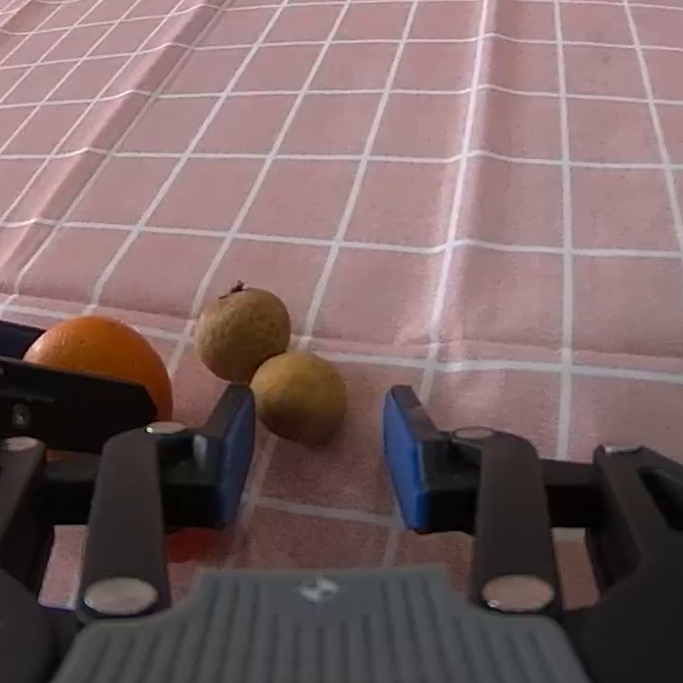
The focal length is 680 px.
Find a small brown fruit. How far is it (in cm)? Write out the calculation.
Location: (298, 396)
Edge pixels: (253, 378), (346, 415)
Apparent size = √((346 − 253)² + (415 − 378)²) = 100 px
Real size ≈ 2.6 cm
Depth = focal length × real size / apparent size = 680 × 2.6 / 100 = 17.7 cm
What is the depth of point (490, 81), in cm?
27.6
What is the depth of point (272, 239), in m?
0.232
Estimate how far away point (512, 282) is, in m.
0.197
